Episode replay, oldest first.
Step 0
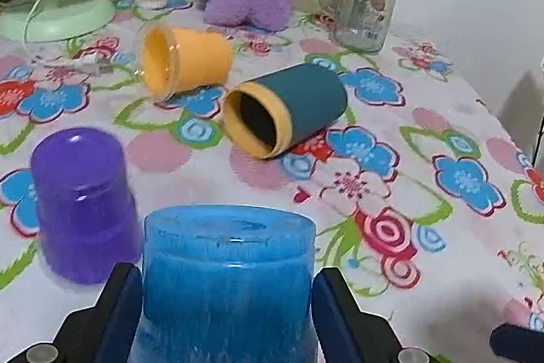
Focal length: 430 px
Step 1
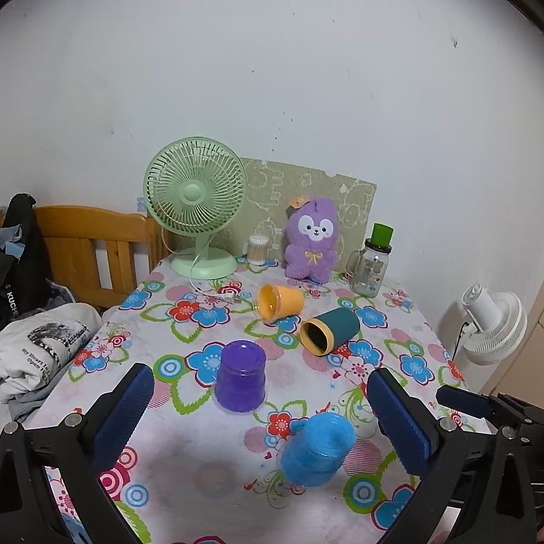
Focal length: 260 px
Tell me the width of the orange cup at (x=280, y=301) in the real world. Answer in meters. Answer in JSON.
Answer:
{"result_m": 0.064}
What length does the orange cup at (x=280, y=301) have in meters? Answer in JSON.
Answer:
{"result_m": 0.095}
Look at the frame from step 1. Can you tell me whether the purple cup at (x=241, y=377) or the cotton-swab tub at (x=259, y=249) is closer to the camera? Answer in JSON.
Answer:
{"result": "purple cup"}
